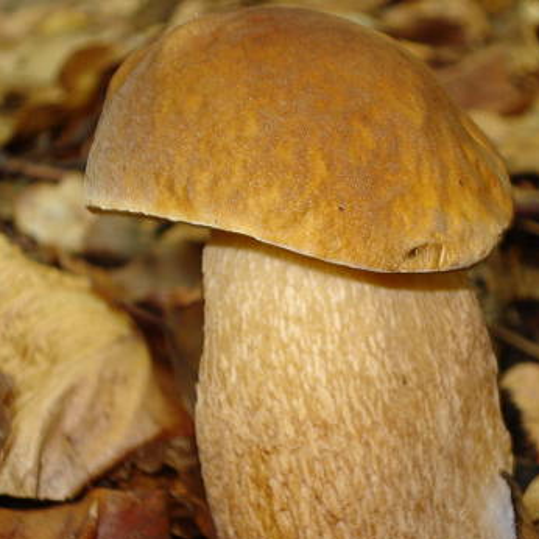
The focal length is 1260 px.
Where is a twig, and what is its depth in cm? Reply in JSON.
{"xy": [8, 167], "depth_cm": 37.6}
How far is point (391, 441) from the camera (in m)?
0.238
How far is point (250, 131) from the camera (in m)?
0.219
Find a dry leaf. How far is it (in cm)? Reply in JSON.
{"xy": [67, 376], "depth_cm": 28.0}
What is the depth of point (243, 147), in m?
0.218
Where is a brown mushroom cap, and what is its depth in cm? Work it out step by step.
Location: (301, 142)
Endpoints: (111, 98), (510, 198)
Span in the image = √((510 − 111)² + (198 − 98)²) = 411 px
Physical span ≈ 7.3 cm
Depth = focal length × physical span / span in the image = 1260 × 7.3 / 411 = 22.4 cm
